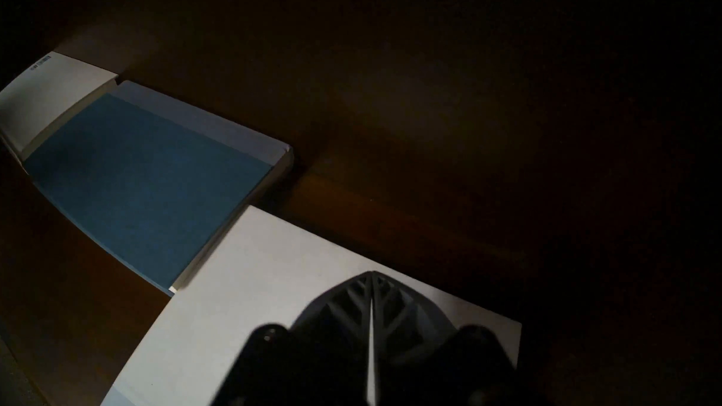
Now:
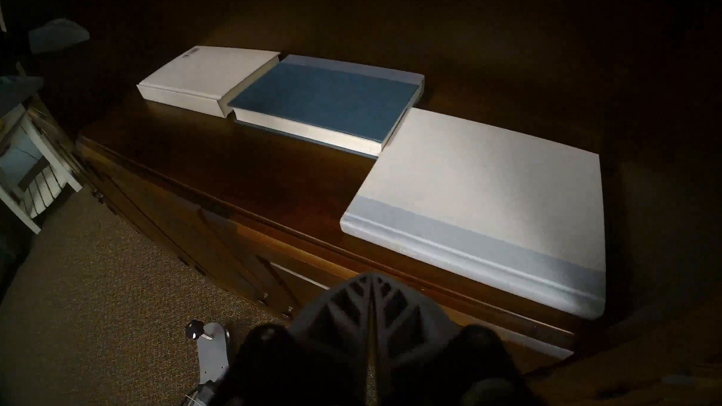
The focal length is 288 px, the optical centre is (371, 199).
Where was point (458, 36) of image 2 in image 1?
[337, 102]
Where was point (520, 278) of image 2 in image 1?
out of view
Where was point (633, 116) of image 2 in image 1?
[591, 292]
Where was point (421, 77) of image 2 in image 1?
[285, 149]
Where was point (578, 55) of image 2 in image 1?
[524, 168]
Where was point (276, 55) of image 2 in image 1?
[112, 78]
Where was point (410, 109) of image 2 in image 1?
[245, 210]
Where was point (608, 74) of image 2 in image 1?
[566, 202]
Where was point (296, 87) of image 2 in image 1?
[100, 146]
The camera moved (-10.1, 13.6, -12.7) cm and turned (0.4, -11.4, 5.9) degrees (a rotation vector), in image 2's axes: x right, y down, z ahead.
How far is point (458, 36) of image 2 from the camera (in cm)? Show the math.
Match in image 1: (337, 102)
Lens distortion: too large to triangulate
Depth by eye ~ 35.0 cm
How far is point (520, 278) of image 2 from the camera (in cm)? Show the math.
Match in image 1: out of view, so can't triangulate
Depth by eye ~ 22.9 cm
